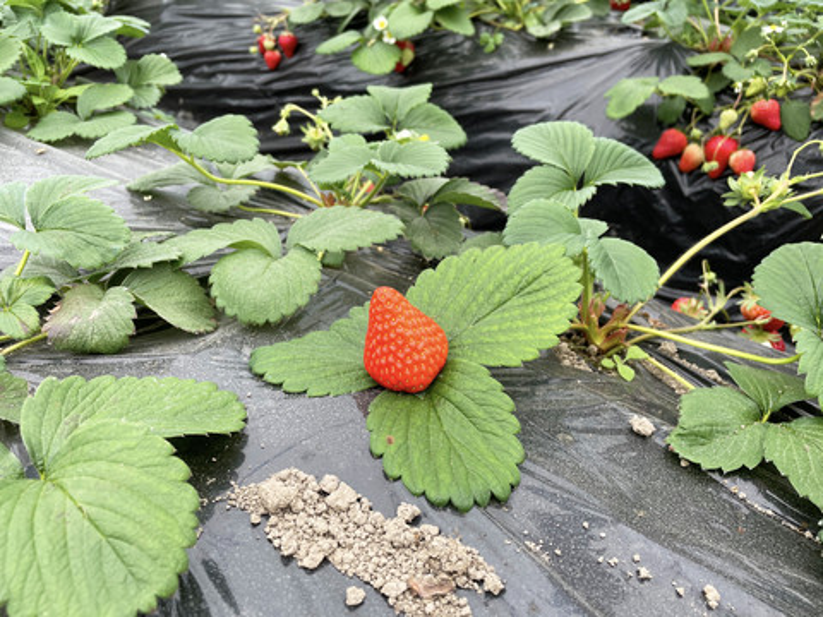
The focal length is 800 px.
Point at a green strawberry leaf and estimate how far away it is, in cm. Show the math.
Location: (126, 408)
Endpoints: (23, 413), (239, 403)
Apparent size = √((239 − 23)² + (413 − 403)²) = 216 px
Physical size ≈ 8.0 cm
Distance = focal length × physical size / apparent size = 800 × 8.0 / 216 = 29.6 cm
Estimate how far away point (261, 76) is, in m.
0.805
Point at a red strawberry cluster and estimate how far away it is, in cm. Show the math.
Location: (717, 144)
Endpoints: (652, 156), (780, 124)
Apparent size = √((780 − 652)² + (156 − 124)²) = 132 px
Physical size ≈ 10.1 cm
Distance = focal length × physical size / apparent size = 800 × 10.1 / 132 = 61.2 cm
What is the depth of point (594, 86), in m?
0.676
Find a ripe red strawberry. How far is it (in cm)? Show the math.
Location: (402, 343)
Endpoints: (381, 287), (420, 391)
Apparent size = √((420 − 381)² + (391 − 287)²) = 111 px
Physical size ≈ 4.4 cm
Distance = focal length × physical size / apparent size = 800 × 4.4 / 111 = 31.7 cm
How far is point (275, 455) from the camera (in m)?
0.312
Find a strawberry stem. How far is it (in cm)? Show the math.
Location: (712, 347)
Endpoints: (626, 326), (796, 360)
Apparent size = √((796 − 626)² + (360 − 326)²) = 173 px
Physical size ≈ 8.4 cm
Distance = focal length × physical size / apparent size = 800 × 8.4 / 173 = 38.8 cm
